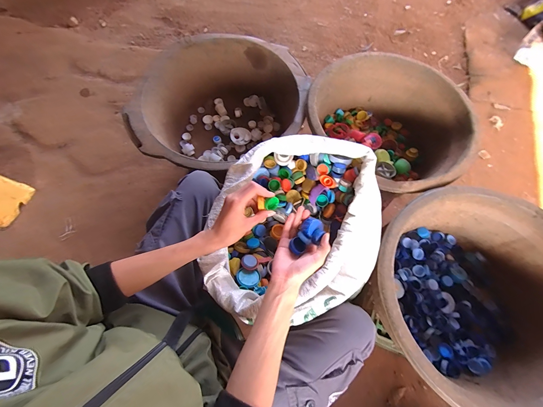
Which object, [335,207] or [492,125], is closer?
[335,207]

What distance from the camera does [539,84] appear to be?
4.485 ft

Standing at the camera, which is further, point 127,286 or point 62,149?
point 62,149

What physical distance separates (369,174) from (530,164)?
124.8cm

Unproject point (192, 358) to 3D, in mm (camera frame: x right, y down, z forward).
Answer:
(-136, 267, 423)

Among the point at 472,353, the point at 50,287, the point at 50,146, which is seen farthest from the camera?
the point at 50,146

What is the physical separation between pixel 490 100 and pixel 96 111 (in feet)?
7.242

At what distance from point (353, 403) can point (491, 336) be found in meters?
0.503

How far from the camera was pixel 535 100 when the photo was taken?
4.463 feet

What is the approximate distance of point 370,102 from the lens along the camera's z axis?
975 millimetres

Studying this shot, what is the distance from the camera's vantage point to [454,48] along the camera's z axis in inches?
61.90

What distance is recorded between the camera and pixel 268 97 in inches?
39.65

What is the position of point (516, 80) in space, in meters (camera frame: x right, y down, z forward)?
(1.380, -0.695, 1.390)

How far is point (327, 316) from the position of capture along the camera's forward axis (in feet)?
1.688

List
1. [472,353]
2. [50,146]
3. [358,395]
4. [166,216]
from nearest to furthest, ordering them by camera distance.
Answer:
[166,216], [472,353], [358,395], [50,146]

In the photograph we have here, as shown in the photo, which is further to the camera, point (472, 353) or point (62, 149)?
point (62, 149)

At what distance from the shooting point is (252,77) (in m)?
0.974

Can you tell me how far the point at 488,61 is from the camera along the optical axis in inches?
57.58

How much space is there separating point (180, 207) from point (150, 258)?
6.65 inches

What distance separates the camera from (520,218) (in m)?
0.648

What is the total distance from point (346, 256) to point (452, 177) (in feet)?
1.341

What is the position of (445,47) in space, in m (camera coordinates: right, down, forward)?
(1.120, -1.006, 1.589)

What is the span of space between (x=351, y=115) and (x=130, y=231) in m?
1.080
